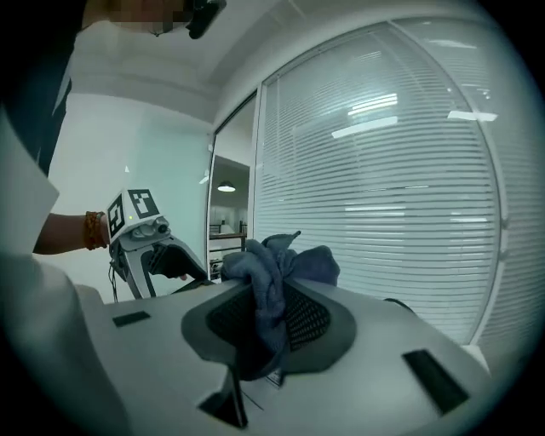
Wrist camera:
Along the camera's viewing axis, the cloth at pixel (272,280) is 101 mm out.
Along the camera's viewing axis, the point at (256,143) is 808 mm out.
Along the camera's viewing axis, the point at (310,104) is 560 mm out.
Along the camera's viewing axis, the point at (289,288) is 94 mm out.
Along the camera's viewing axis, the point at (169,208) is 1107 mm out.
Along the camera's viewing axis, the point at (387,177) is 339 mm out.
